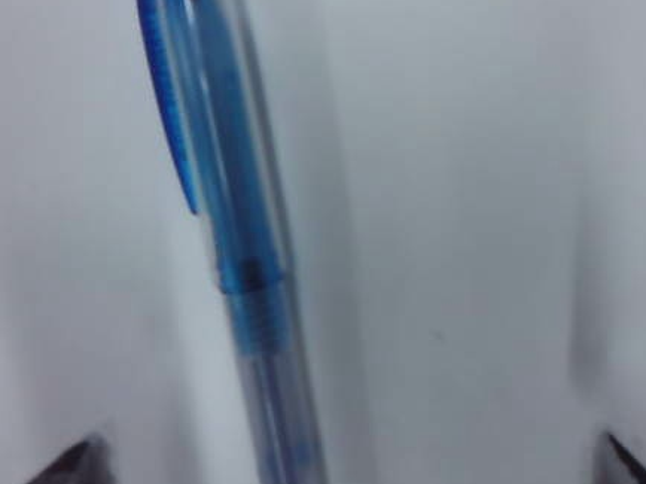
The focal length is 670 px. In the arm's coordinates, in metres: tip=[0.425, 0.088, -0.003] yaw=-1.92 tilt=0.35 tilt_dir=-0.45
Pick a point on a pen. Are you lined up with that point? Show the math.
Pen: pixel (203, 64)
Where the gripper would land: (351, 340)
Error right in the image ~ -0.023 m
Error up in the image ~ 0.052 m
Image right, in the arm's axes = (cos(yaw), sin(yaw)) = (cos(-1.92), sin(-1.92)) = (-0.342, -0.940)
Image up, in the arm's axes = (-sin(yaw), cos(yaw)) = (0.940, -0.342)
Move = error right * image right + error up * image up = -0.023 * (-0.342, -0.940) + 0.052 * (0.940, -0.342) = (0.057, 0.004) m
New position = tip + move = (0.425, 0.088) + (0.057, 0.004) = (0.482, 0.092) m
Length of the move = sqrt(0.057**2 + 0.004**2) = 0.057 m
Lined up (within 0.02 m)? 0.057 >= 0.02, so no
